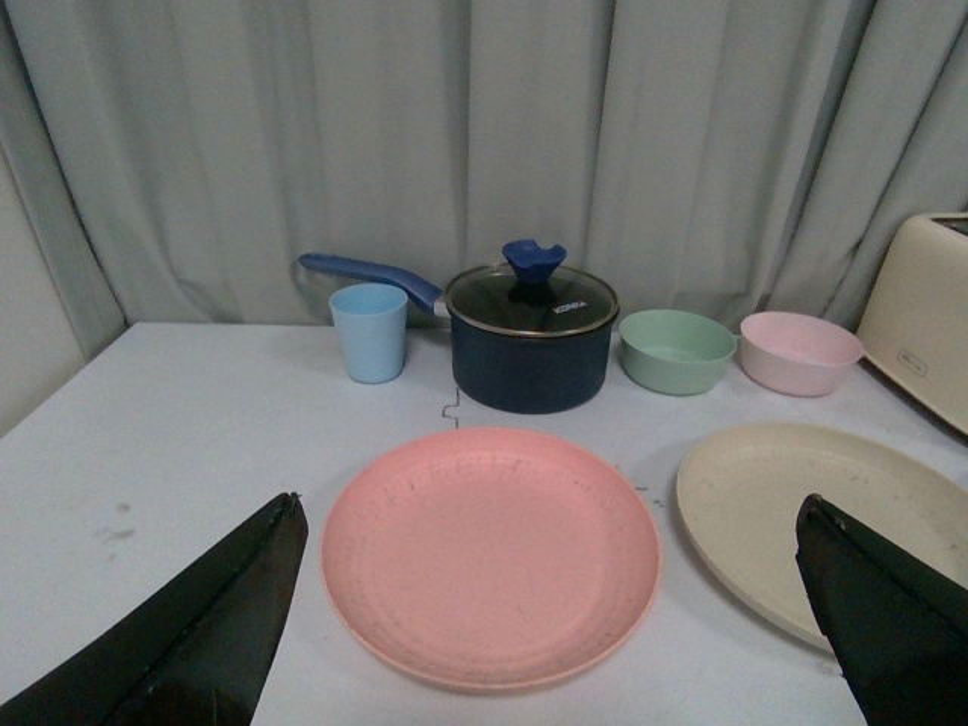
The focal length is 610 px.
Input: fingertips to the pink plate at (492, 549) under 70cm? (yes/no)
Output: yes
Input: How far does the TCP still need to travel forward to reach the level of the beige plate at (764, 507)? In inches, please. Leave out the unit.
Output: 10.6
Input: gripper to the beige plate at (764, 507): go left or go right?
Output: right
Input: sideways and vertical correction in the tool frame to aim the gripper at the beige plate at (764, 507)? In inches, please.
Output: 8.1 to the right and 9.9 down
